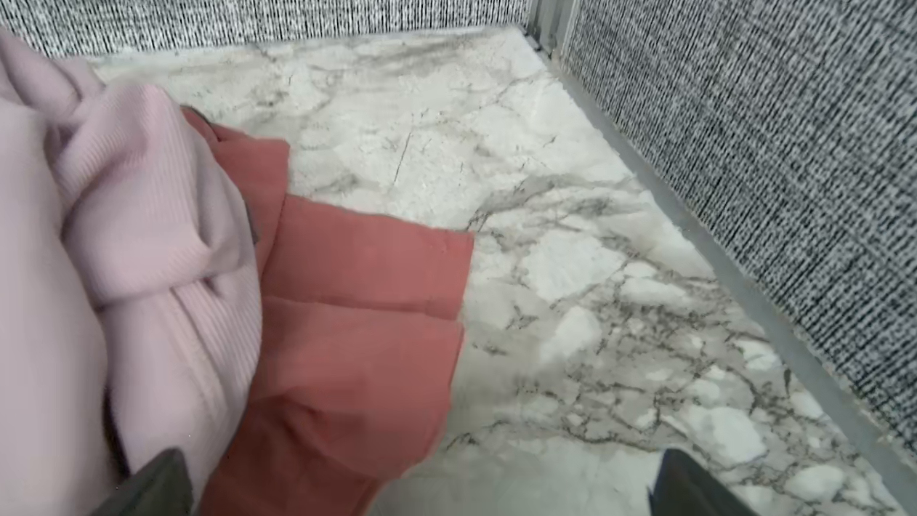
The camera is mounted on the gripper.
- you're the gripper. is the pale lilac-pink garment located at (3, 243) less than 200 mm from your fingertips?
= Yes.
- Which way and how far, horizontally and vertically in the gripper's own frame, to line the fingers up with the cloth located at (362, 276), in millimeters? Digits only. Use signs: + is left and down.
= +30, +51
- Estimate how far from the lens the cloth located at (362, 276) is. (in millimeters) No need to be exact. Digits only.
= 238
